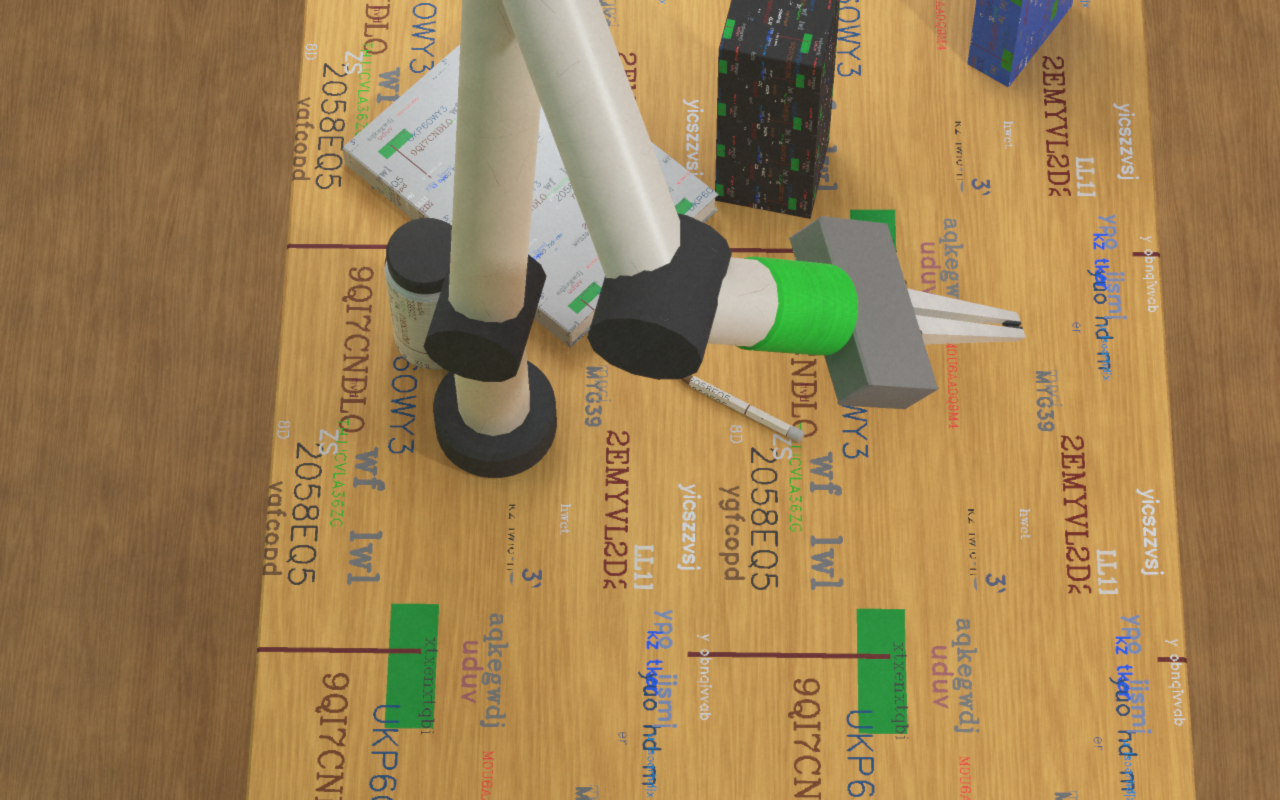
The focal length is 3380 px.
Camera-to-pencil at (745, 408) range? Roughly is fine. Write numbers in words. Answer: Eight feet.
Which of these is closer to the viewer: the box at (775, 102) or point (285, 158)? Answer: The box at (775, 102).
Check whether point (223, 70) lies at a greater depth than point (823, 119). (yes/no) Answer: Yes.
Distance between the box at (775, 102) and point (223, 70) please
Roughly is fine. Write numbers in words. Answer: Four feet.
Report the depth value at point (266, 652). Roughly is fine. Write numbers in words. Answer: Eight feet.
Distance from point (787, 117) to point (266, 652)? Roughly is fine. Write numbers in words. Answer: Two feet.
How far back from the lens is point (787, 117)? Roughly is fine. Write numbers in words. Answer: Eight feet.
